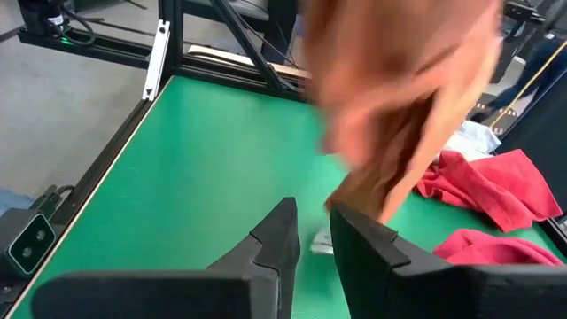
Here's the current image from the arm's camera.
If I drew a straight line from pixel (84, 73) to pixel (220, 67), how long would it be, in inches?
81.3 in.
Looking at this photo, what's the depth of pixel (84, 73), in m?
2.143 m.
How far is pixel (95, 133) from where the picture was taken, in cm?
171.9 cm.
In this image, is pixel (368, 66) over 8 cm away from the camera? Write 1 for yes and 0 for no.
1
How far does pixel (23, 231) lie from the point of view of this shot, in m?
0.252 m.
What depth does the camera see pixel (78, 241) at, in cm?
30.6 cm.
